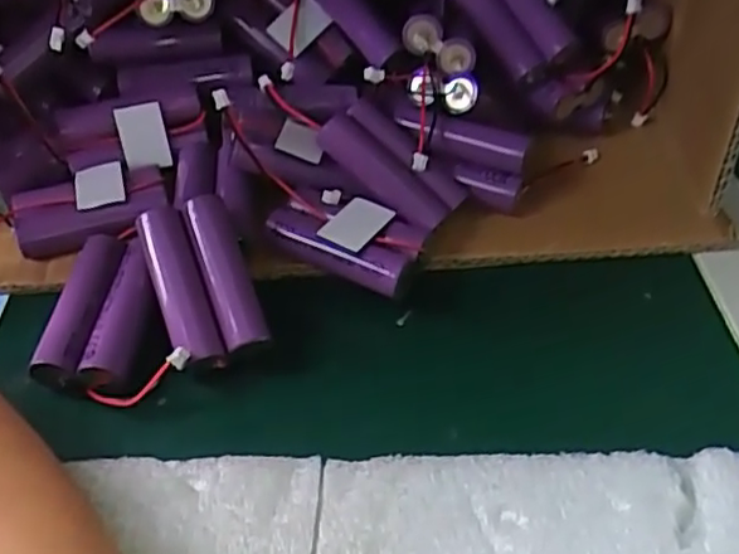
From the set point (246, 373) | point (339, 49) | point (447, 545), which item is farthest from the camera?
point (339, 49)

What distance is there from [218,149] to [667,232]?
0.695 feet

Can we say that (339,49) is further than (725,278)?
Yes

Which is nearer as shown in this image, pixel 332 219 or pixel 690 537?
pixel 690 537

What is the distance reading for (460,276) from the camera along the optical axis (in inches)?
13.61

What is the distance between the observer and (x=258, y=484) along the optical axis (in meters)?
0.257

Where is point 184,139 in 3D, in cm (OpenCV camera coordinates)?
(-8.9, -6.6, 37.5)

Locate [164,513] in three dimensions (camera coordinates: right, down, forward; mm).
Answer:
(-64, 74, 245)

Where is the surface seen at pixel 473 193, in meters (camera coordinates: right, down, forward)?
(0.047, -0.038, 0.357)

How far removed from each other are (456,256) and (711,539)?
154mm

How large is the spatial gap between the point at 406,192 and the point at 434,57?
0.070m

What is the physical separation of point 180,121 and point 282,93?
5.1 cm

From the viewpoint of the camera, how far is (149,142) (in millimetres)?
363

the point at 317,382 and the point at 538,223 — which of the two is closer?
the point at 317,382

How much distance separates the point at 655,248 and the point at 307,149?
0.528ft

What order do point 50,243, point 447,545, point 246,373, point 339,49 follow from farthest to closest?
point 339,49
point 50,243
point 246,373
point 447,545

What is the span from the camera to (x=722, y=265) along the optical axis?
13.90 inches

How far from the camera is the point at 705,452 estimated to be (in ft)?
0.859

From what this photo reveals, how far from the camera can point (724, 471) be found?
10.11 inches

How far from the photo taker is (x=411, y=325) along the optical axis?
32.5 centimetres

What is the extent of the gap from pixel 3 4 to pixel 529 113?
26.2cm

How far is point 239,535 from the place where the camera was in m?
0.239

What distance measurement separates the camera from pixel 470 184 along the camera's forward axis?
1.178ft
